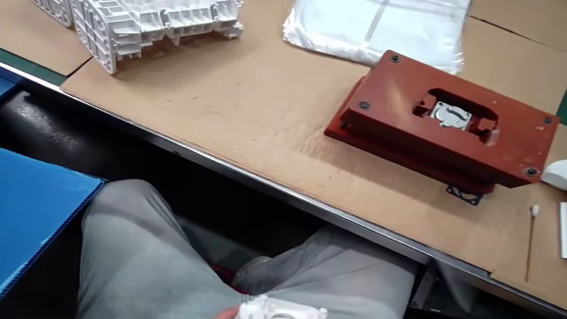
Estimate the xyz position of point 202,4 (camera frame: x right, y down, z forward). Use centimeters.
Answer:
(-9.7, -23.4, 39.7)

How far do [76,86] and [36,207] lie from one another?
0.631ft

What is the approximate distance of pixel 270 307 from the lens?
8.81 inches

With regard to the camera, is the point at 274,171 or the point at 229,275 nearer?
the point at 274,171

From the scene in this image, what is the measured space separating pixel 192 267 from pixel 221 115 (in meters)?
0.279

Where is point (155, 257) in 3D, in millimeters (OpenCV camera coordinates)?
(-173, 174, 385)

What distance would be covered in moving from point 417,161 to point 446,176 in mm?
39

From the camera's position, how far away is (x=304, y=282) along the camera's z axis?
446 mm

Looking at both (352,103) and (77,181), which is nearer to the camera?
(77,181)

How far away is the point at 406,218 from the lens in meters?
0.364

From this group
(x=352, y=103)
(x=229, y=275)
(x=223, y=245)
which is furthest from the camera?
(x=223, y=245)

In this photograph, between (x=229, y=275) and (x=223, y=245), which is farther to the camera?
(x=223, y=245)

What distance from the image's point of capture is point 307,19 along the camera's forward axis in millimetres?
447

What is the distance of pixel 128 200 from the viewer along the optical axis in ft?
1.492

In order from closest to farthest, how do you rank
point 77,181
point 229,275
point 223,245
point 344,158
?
1. point 77,181
2. point 344,158
3. point 229,275
4. point 223,245

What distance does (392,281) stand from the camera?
1.413 ft

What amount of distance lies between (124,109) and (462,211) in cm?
41.2

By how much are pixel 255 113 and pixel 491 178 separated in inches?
10.48

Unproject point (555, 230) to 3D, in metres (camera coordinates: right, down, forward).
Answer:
(0.312, 0.113, 0.411)

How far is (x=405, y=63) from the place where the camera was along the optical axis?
38.5cm

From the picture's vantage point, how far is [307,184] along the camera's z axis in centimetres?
35.5

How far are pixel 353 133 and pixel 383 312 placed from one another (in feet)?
1.022

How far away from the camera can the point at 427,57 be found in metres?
0.473
